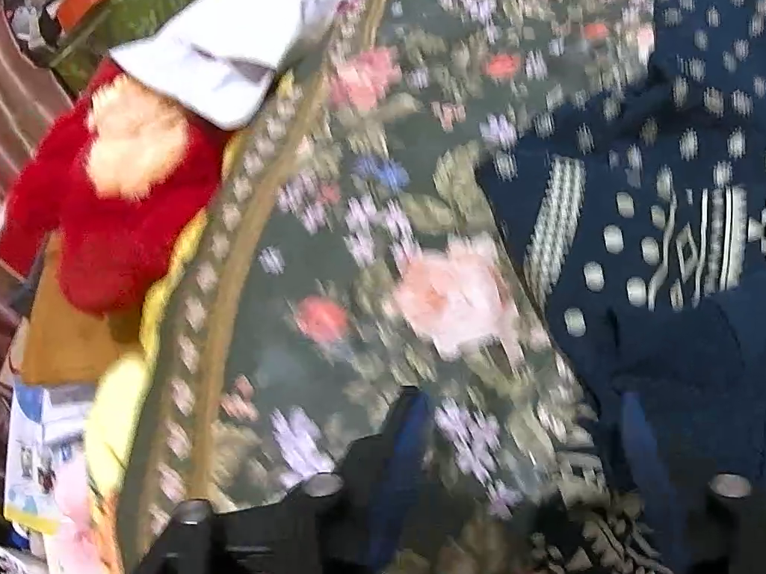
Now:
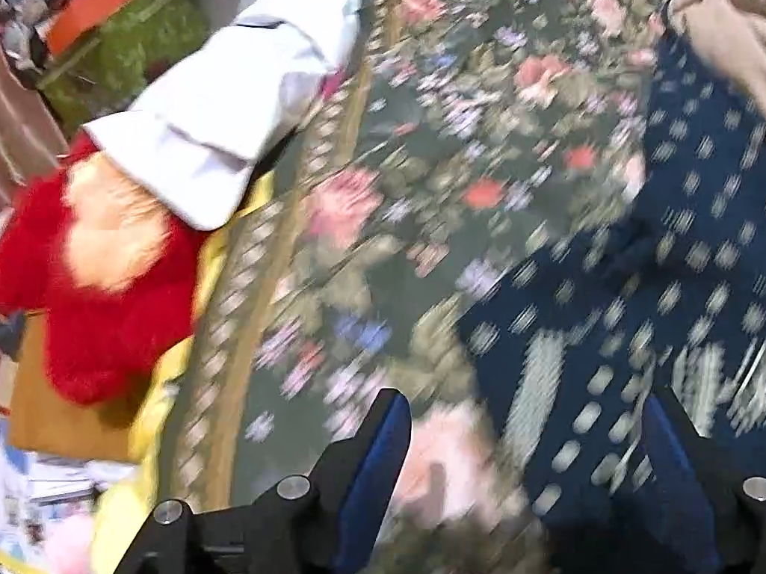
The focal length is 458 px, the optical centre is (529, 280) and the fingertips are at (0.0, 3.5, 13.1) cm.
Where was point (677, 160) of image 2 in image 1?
[686, 24]
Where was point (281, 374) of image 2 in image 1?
[298, 213]
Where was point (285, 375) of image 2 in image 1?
[301, 213]
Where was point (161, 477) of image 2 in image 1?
[165, 337]
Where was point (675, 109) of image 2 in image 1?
out of view
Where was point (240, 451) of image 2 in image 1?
[248, 282]
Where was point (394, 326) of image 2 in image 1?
[412, 169]
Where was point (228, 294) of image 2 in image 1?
[249, 158]
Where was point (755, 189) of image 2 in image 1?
[764, 55]
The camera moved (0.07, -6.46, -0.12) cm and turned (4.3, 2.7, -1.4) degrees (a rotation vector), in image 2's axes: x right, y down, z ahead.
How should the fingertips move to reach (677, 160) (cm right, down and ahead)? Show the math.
Same point in image 1: (686, 24)
Lens distortion: too large to triangulate
Estimated depth ~ 24.9 cm
Right of the camera ~ 8.6 cm
Down from the camera ~ -6.9 cm
From the fingertips = (right, down, depth) - fingertips = (8.6, -6.9, 24.9) - (0.0, 3.5, 13.1) = (8.6, -10.4, 11.8) cm
Between the fingers? no
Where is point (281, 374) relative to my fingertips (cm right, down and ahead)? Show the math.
Same point in image 1: (298, 213)
Lens distortion: too large to triangulate
Estimated depth ~ 19.3 cm
Right of the camera ~ -11.9 cm
Down from the camera ~ 4.5 cm
From the fingertips = (right, down, depth) - fingertips = (-11.9, 4.5, 19.3) - (0.0, 3.5, 13.1) = (-11.9, 1.0, 6.2) cm
Between the fingers? no
